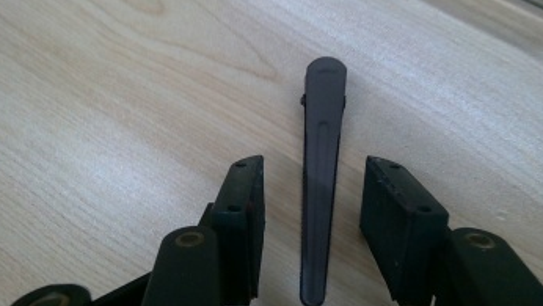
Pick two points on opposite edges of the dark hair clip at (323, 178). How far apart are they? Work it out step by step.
Physical size: about 7.8 cm
Edges: (322, 303), (324, 57)
Size in the image = sqrt((324 - 322)^2 + (303 - 57)^2) = 246 px
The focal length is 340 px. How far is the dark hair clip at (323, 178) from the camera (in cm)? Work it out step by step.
Depth = focal length * physical size / size in the image = 340 * 7.8 / 246 = 10.8 cm
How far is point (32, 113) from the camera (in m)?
0.12
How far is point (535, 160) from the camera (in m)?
0.11
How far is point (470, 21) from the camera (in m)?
0.11
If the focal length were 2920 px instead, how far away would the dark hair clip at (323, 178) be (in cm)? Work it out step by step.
Depth = focal length * physical size / size in the image = 2920 * 7.8 / 246 = 92.6 cm
